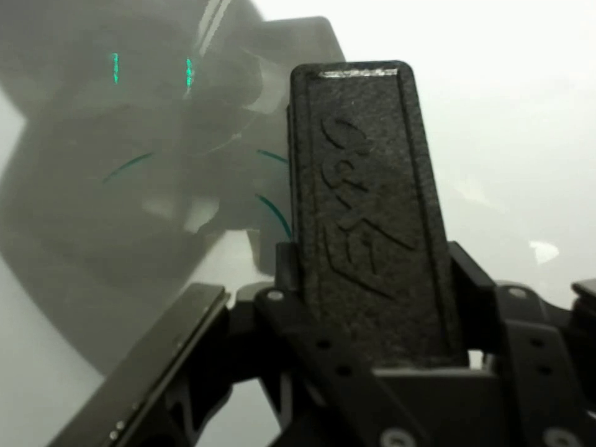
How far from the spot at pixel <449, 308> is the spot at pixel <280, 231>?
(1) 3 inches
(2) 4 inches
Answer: (2)
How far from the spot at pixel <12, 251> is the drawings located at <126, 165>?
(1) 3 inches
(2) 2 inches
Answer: (1)
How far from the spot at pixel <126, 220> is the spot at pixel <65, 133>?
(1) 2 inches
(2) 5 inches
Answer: (1)
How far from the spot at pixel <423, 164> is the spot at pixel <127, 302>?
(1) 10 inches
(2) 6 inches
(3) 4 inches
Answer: (2)
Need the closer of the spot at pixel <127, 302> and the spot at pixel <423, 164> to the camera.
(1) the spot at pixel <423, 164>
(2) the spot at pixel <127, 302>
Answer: (1)
